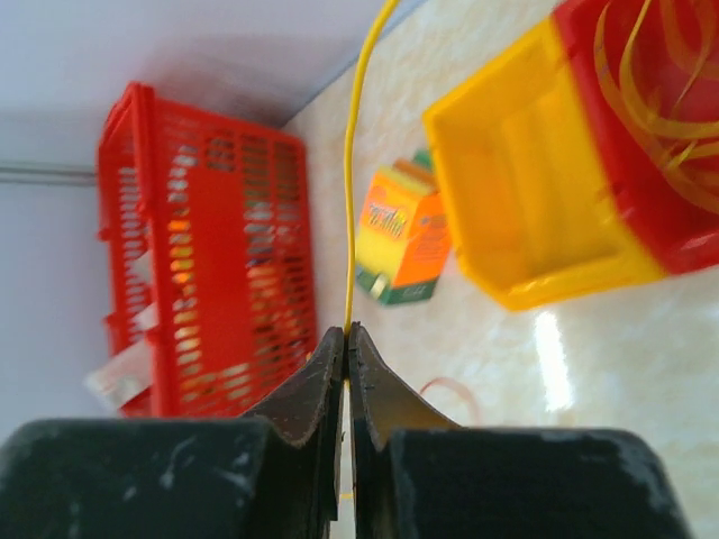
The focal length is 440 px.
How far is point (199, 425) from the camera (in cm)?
3.4
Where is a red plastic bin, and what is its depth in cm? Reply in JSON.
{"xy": [218, 208], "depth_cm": 55.5}
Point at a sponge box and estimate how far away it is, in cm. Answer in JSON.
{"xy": [402, 246], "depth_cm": 41.2}
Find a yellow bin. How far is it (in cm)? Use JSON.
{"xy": [540, 235], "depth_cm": 37.1}
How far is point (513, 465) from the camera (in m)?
0.032
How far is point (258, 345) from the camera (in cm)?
59.0
